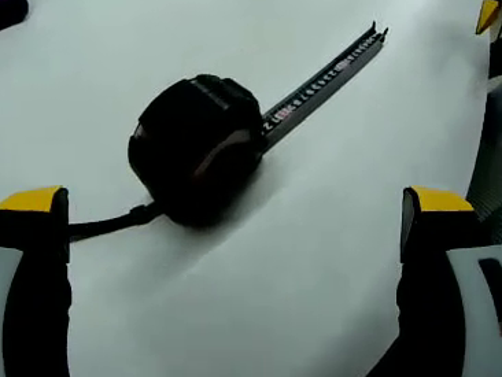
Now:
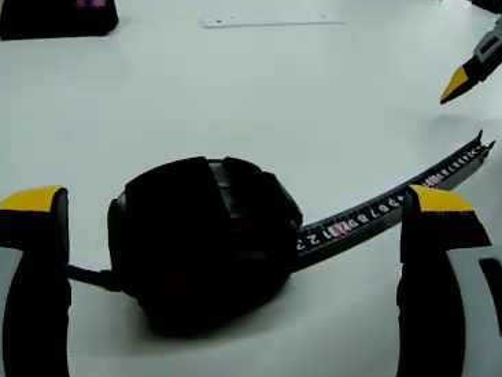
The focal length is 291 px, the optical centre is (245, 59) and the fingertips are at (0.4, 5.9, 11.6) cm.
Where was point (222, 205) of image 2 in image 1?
[214, 103]
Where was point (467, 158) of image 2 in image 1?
[366, 44]
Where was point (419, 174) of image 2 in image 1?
[330, 62]
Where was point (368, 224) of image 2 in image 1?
[302, 106]
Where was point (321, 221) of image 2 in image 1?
[268, 111]
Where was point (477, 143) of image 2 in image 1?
[373, 31]
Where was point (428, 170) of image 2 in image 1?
[337, 57]
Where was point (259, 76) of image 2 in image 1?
[176, 15]
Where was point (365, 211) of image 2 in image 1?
[297, 97]
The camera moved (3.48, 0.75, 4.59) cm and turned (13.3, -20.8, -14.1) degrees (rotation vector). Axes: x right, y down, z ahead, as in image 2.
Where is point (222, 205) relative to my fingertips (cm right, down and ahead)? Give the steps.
In image 1: (214, 103)
Lens distortion: significant, but it mostly cancels in the depth
Corrected for the turn = (214, 103) rotated by (-13.3, 20.8, 14.1) degrees = (302, 182)
Shift in x = 302 − 222 = 80 px
Pixels from centre = 302 − 245 = 57 px
Depth = (focal length × move right − pixels from centre × move ahead) / shift = (291 × 3.48 − 57 × 4.59) / 80 = (1012.68 − 261.63) / 80 = 751.05 / 80 = 9.4 cm
Right of the camera ≈ -0.8 cm
Down from the camera ≈ 5.2 cm
From the fingertips = (right, down, depth) − fingertips = (-0.8, 5.2, 9.4) − (0.4, 5.9, 11.6) = (-1.2, -0.7, -2.2) cm
If I closed now, would that point be between the fingertips? yes
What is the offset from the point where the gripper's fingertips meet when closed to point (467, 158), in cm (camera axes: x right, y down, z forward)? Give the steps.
In image 1: (366, 44)
Lens distortion: too large to triangulate
Depth by eye ≈ 20.5 cm
Right of the camera ≈ 21.2 cm
Down from the camera ≈ 9.5 cm
From the fingertips = (right, down, depth) − fingertips = (21.2, 9.5, 20.5) − (0.4, 5.9, 11.6) = (20.8, 3.6, 8.9) cm
If I closed now, would that point be between the fingertips? no
